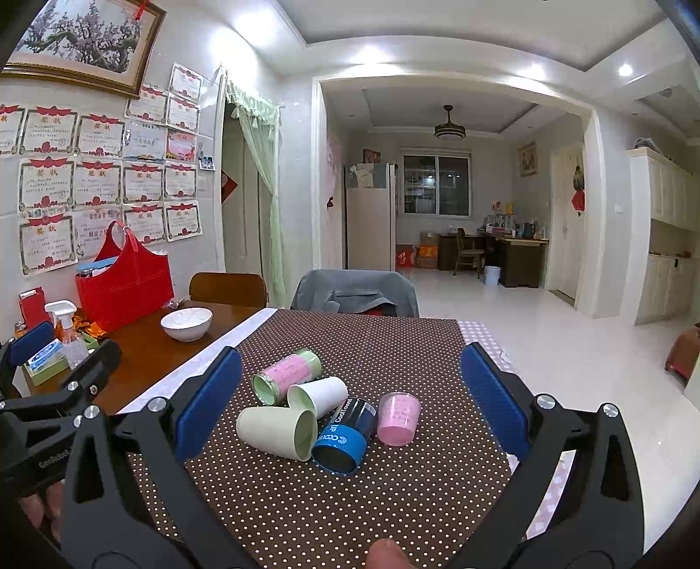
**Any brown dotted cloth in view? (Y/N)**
Y

